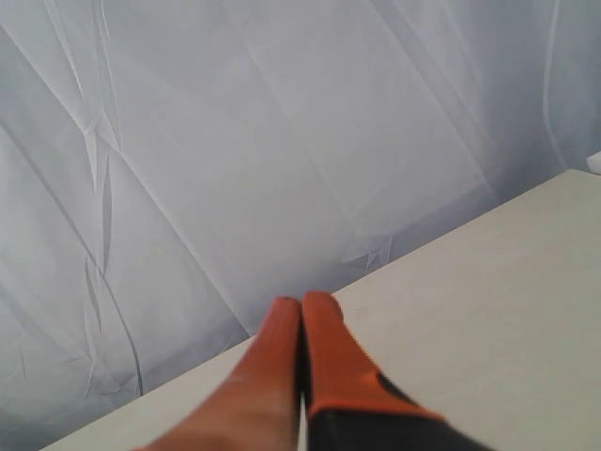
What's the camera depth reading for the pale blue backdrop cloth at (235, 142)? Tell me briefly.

It's about 71.2 cm away.

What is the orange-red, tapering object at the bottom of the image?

The gripper's fingers

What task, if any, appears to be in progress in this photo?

No clear task; the gripper is over a bare surface

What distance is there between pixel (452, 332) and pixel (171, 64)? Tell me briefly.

Around 51.7 cm, point to point.

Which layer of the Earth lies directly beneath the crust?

The mantle

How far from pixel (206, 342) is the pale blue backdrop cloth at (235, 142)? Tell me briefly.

35.8 cm or so.

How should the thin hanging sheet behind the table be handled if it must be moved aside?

It should be grasped gently and drawn aside slowly so that it does not tear or snag.

